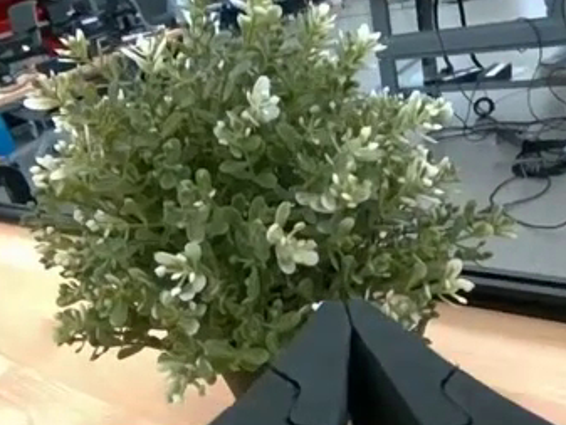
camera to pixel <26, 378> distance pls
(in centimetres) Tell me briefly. The depth of pixel <26, 378> is 37.6 cm.
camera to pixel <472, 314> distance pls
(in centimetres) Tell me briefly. The depth of pixel <472, 314> is 34.5 cm.
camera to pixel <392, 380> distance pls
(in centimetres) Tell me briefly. The depth of pixel <392, 380> is 7.0 cm.
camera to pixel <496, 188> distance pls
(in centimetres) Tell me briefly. The depth of pixel <496, 188> is 213.7 cm.
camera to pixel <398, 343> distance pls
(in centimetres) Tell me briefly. The depth of pixel <398, 343> is 8.1 cm.
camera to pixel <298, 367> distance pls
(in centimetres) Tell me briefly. The depth of pixel <298, 367> is 7.3 cm.
